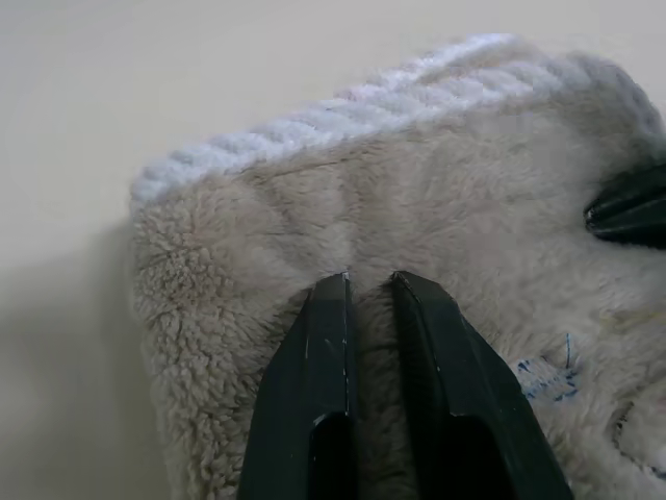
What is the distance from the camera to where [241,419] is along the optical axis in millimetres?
77

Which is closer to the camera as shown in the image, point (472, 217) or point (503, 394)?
point (503, 394)

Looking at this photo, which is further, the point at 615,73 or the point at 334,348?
the point at 615,73

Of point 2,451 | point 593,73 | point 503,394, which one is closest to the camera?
point 503,394

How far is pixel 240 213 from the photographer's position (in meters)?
0.100

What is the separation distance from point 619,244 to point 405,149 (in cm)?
6.1

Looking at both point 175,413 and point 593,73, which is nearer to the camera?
point 175,413

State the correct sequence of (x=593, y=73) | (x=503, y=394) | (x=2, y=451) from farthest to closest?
(x=593, y=73) > (x=2, y=451) > (x=503, y=394)

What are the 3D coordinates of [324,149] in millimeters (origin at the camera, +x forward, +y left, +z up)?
(106, 2, 26)

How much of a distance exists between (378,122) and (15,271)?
0.105m

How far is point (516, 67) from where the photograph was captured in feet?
0.404

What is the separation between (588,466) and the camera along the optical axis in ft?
0.234

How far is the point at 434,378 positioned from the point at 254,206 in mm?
60

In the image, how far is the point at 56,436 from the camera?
84mm

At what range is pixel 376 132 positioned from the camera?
10.9cm

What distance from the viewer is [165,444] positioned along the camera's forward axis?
0.074 meters

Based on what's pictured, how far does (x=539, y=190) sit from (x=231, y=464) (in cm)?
10.0

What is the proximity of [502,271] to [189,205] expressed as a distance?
7.6cm

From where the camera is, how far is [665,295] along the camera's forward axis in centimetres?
9.6

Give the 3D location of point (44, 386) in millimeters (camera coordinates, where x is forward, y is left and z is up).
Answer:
(90, 64, -30)

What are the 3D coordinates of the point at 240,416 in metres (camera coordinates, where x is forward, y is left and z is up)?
(0.077, 0.017, -0.031)

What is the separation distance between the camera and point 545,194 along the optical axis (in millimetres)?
111
